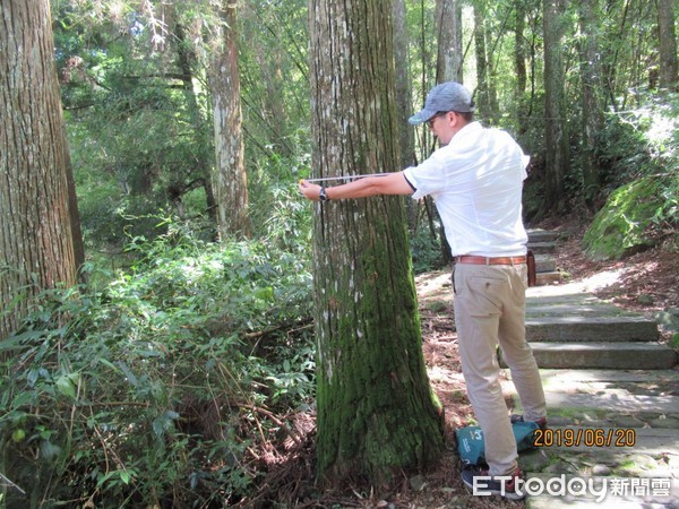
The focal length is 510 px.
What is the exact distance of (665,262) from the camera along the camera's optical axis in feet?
22.6

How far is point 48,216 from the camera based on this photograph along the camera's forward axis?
4.57m

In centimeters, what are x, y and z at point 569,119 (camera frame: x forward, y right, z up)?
(1484, 667, 392)

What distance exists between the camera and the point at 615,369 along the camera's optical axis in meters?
4.56

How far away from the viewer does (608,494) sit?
2.84 metres

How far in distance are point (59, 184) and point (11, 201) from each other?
421mm

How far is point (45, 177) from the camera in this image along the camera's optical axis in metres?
4.59

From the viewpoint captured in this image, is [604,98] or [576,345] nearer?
[576,345]

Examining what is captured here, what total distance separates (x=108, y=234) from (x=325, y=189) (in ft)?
40.8

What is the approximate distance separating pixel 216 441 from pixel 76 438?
973 millimetres

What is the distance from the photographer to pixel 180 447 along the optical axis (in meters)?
3.36

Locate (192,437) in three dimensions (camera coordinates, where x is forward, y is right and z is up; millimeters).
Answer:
(3711, -1061, -1324)

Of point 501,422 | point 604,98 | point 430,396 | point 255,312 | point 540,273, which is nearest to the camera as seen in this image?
point 501,422

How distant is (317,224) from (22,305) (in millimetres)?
2761

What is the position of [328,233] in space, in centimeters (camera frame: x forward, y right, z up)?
(325, -7, 13)

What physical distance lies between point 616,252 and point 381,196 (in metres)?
6.44

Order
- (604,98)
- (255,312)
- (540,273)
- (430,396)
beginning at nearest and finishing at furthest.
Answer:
1. (430,396)
2. (255,312)
3. (540,273)
4. (604,98)

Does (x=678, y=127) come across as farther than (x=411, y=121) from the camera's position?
Yes

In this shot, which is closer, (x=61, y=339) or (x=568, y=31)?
(x=61, y=339)

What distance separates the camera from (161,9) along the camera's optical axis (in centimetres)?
921

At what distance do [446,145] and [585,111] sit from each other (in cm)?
1110

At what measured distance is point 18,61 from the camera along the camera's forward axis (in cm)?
446

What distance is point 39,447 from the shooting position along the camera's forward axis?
2965mm
